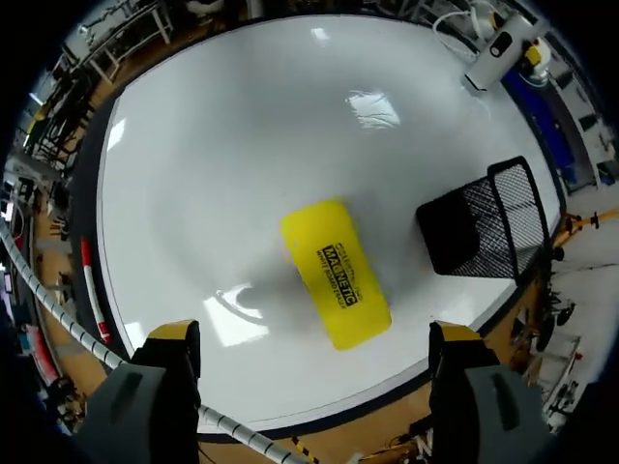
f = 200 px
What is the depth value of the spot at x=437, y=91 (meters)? Looking through the camera, the spot at x=437, y=91 is about 0.202m away.
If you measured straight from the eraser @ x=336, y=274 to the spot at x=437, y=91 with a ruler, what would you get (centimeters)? The 3D distance between the eraser @ x=336, y=274 and the spot at x=437, y=91 comes to 29.9cm.
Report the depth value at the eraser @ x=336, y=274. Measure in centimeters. Measured from the camera, the eraser @ x=336, y=274 is 14.0cm away.
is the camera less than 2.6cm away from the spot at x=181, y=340 no
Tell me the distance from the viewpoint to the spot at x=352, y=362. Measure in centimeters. The spot at x=352, y=362 appears at a camera distance of 15.8cm.
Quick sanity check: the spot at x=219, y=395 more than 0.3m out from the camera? no
